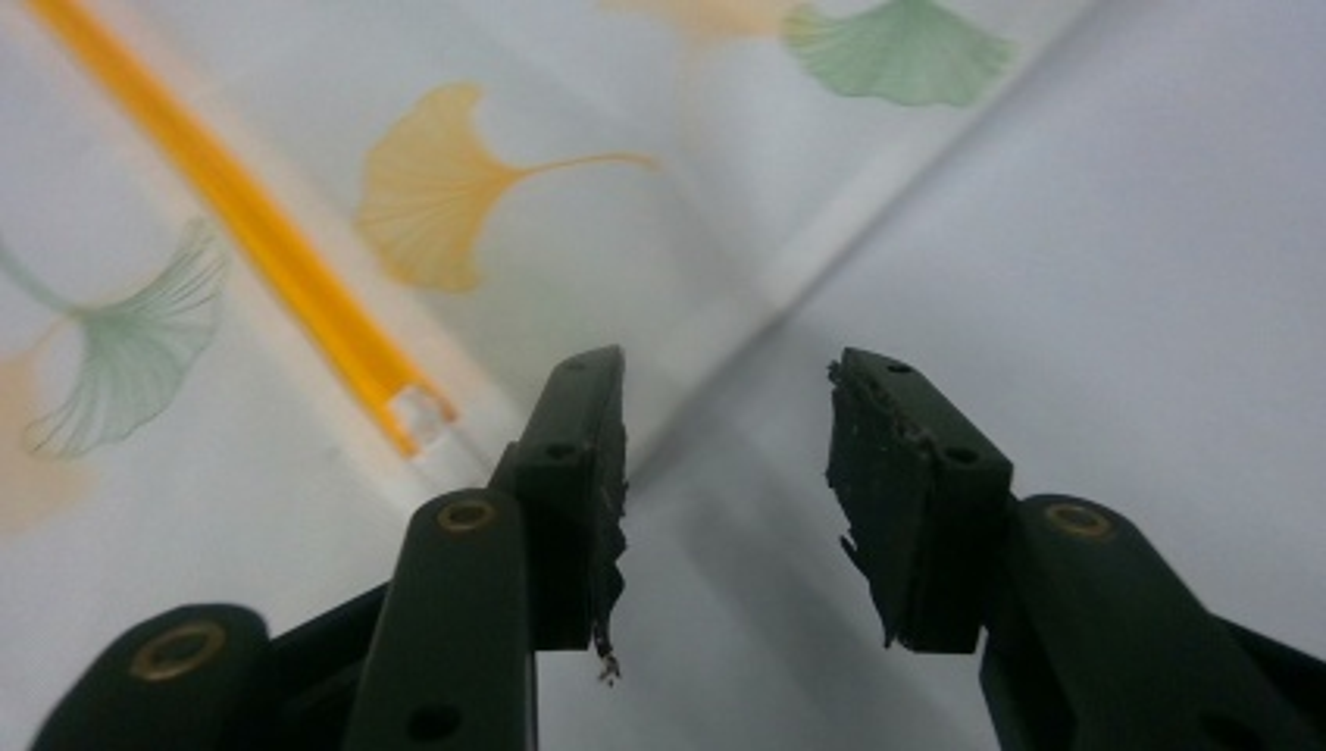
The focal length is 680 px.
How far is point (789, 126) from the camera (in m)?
0.170
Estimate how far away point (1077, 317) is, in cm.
15.6
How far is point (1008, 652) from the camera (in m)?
0.069
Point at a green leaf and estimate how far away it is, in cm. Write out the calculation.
Location: (905, 54)
Edges: (792, 53), (1011, 53)
Apparent size = 1011 - 792 = 219 px
Real size ~ 5.8 cm
Depth = focal length * real size / apparent size = 680 * 5.8 / 219 = 18.0 cm
